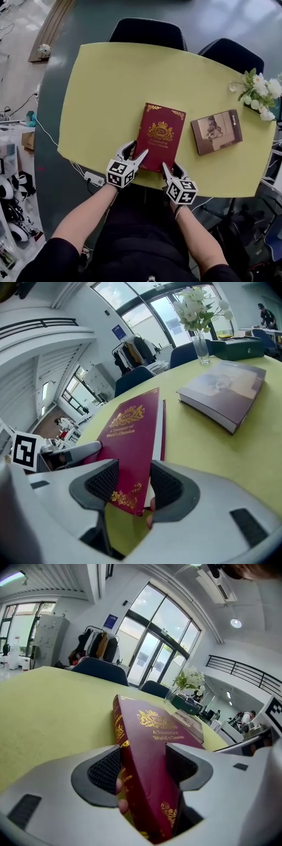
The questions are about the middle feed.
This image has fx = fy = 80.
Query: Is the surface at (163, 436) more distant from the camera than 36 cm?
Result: nope
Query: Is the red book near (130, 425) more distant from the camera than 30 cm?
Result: nope
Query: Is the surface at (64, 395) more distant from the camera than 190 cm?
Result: yep
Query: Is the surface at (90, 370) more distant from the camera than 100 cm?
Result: yep
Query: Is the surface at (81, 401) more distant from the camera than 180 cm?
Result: yep
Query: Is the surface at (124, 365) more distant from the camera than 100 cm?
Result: yep
